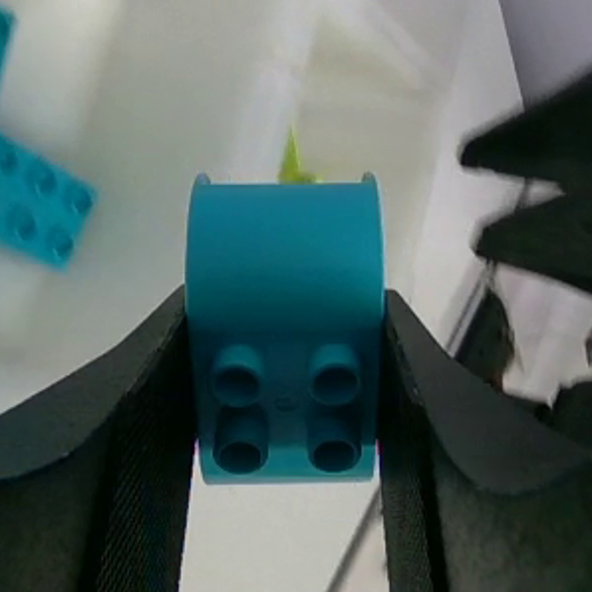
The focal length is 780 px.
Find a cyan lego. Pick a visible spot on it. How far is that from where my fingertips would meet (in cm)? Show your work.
Where the fingertips would meet: at (290, 298), depth ≈ 14.9 cm
Cyan lego: at (287, 261), depth ≈ 12.1 cm
Forward = object depth - fingertip depth = 12.1 - 14.9 = -2.8 cm
Right of the fingertips ≈ 0.1 cm
Down from the fingertips ≈ -0.9 cm
Total distance = √(forward² + right² + down²) = √((-2.8)² + 0.1² + (-0.9)²) = 2.9 cm
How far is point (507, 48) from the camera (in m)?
0.614
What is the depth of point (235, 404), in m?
0.122
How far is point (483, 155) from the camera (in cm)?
30.9
